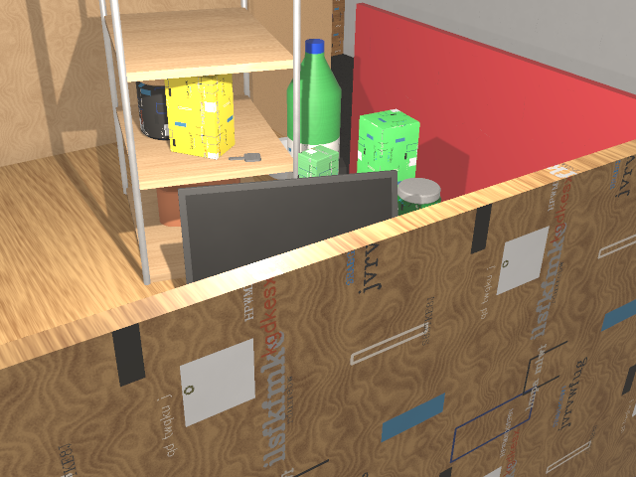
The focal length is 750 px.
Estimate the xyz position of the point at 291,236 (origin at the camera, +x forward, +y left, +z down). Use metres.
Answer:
(1.032, 0.036, -0.003)

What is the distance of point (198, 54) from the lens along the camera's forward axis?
1.044 metres

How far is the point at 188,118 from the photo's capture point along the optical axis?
43.26 inches

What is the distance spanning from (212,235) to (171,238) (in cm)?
23.9

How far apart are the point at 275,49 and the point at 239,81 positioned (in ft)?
2.108

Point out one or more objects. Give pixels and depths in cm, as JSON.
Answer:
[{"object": "box", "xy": [201, 114], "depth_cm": 108.7}]

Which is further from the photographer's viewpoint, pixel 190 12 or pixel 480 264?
pixel 190 12

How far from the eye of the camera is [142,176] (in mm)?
1062

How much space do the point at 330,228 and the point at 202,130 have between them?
24.4 cm

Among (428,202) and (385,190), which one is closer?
(385,190)

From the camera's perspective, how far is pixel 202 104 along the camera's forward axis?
1079mm

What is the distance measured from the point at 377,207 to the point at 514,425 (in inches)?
16.60

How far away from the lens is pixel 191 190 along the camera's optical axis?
98.4cm

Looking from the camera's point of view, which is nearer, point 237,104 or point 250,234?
point 250,234

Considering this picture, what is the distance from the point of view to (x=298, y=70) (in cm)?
103.3

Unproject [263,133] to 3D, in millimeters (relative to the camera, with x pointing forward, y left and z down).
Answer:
(1207, 88, -170)

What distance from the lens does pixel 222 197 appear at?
0.995m

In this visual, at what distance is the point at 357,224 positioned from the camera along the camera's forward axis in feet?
3.440
